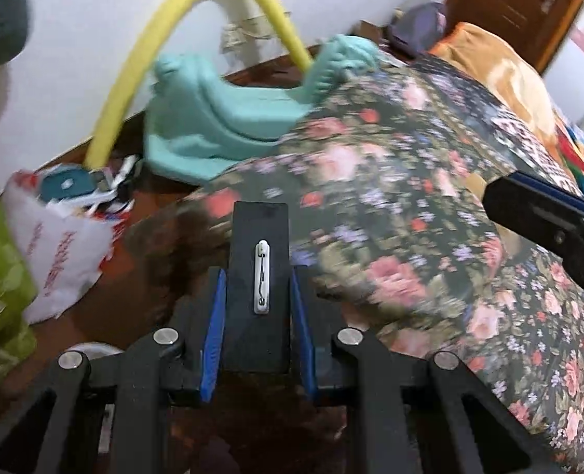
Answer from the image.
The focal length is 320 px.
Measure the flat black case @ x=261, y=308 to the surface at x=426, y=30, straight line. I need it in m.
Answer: A string stretched from the flat black case @ x=261, y=308 to the surface at x=426, y=30 would measure 2.067 meters.
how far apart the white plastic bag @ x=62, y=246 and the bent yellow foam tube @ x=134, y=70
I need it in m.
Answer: The segment joining the white plastic bag @ x=62, y=246 and the bent yellow foam tube @ x=134, y=70 has a length of 0.469 meters.
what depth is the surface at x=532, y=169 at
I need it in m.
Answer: The surface at x=532, y=169 appears at a camera distance of 0.458 meters.
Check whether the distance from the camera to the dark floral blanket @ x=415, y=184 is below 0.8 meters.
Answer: Yes
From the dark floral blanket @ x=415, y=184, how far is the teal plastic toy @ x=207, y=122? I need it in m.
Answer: The estimated distance from the teal plastic toy @ x=207, y=122 to the dark floral blanket @ x=415, y=184 is 0.529 meters.
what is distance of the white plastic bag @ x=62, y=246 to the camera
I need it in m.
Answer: The camera sees the white plastic bag @ x=62, y=246 at a depth of 0.505 meters.
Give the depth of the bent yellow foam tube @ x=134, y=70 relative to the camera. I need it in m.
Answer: Relative to the camera, the bent yellow foam tube @ x=134, y=70 sits at a depth of 0.645 meters.
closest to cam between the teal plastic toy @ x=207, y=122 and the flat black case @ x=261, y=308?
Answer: Out of the teal plastic toy @ x=207, y=122 and the flat black case @ x=261, y=308, closest to the camera is the flat black case.
